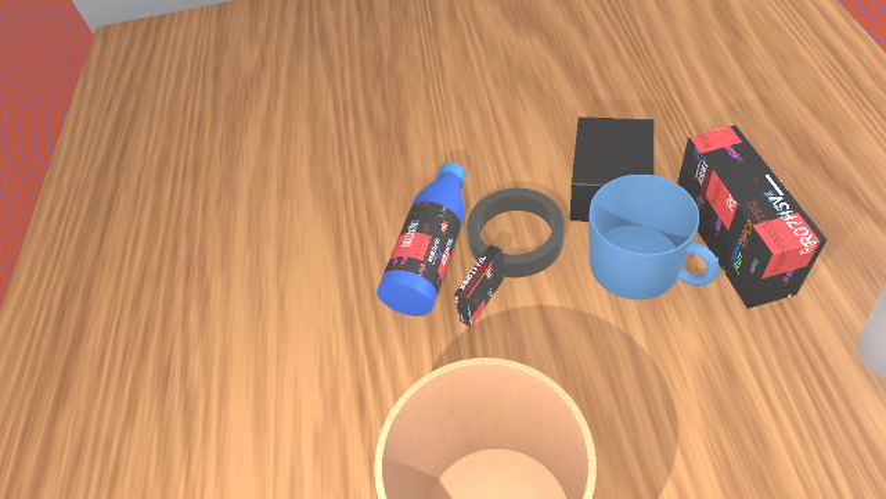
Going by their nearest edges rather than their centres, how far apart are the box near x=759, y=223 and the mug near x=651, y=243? 26 millimeters
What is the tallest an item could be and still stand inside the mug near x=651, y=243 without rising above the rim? 69 millimeters
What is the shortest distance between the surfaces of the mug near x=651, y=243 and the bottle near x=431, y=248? 128 millimeters
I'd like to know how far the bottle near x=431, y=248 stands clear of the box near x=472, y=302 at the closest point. 23 millimeters
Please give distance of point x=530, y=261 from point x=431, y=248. 97 millimeters
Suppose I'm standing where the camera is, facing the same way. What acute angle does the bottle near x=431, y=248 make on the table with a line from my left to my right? 74°
